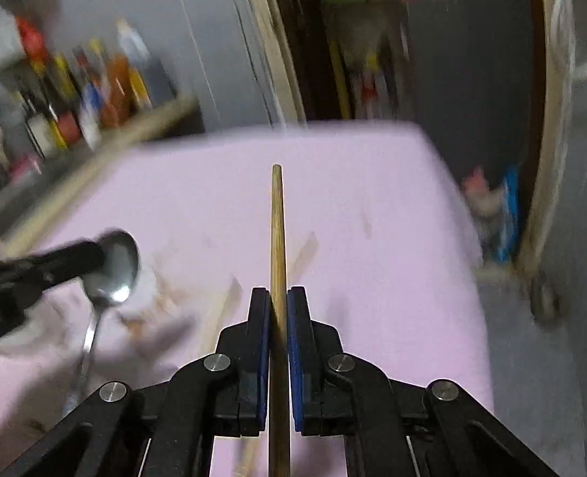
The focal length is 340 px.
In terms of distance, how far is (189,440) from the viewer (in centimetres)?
5.5

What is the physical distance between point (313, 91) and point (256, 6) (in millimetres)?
417

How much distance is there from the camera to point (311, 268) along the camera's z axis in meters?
0.237

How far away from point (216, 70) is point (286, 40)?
0.621ft

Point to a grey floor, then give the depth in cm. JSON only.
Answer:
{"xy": [537, 374], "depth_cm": 71.0}

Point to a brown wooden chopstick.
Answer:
[276,229]

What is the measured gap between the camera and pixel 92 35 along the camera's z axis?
2.279ft

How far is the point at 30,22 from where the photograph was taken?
24.59 inches

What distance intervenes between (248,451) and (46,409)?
15.6 cm

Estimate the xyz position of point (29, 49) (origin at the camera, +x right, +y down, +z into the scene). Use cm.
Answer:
(-78.5, -54.9, 64.5)

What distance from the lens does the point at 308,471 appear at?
13.0 cm

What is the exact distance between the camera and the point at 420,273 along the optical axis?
0.684ft

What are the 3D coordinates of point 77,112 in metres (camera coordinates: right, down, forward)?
(-0.572, -0.324, 0.707)

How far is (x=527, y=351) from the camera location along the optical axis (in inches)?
30.60

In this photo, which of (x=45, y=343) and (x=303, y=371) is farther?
(x=45, y=343)

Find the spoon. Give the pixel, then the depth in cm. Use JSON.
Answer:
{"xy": [116, 270], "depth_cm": 18.2}

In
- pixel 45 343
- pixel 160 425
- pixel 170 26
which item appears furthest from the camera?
pixel 170 26

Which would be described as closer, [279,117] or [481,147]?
[279,117]

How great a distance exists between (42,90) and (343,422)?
968 millimetres

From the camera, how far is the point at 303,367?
0.082 m
